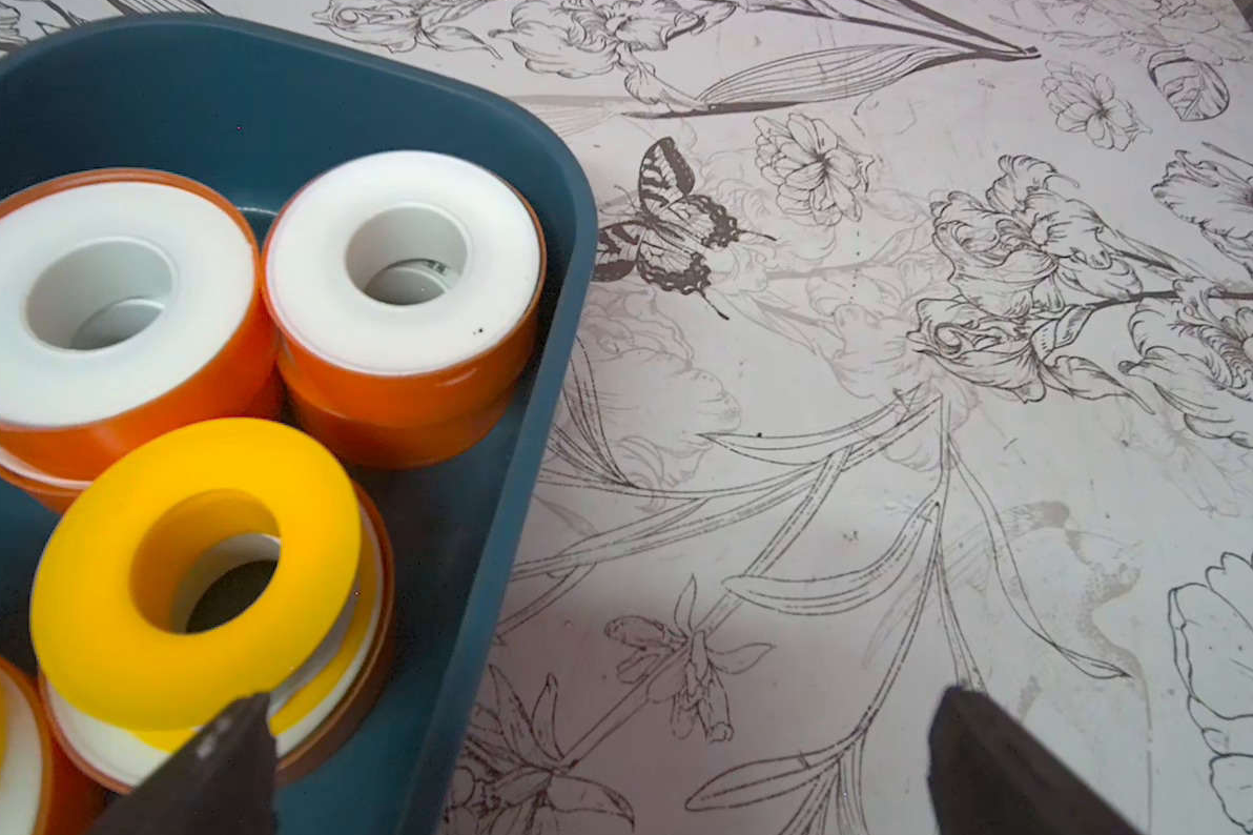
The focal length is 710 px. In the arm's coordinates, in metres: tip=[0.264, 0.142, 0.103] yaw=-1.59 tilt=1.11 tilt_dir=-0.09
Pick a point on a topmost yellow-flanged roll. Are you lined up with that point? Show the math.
Topmost yellow-flanged roll: pixel (220, 480)
Going straight down, the gripper lands at: (554, 813)
Error right in the image ≈ -0.078 m
Error up in the image ≈ 0.050 m
Image right, in the arm's axes = (cos(yaw), sin(yaw)) = (cos(-1.59), sin(-1.59)) = (-0.019, -1.000)
Image up, in the arm's axes = (-sin(yaw), cos(yaw)) = (1.000, -0.019)
Move = error right × image right + error up × image up = -0.078 × (-0.019, -1.000) + 0.050 × (1.000, -0.019) = (0.051, 0.077) m
Target = tip + move = (0.264, 0.142) + (0.051, 0.077) = (0.315, 0.219) m
Length of the move = √(0.051² + 0.077²) = 0.092 m
Lined up (within 0.02 m)? 0.092 ≥ 0.02, so no
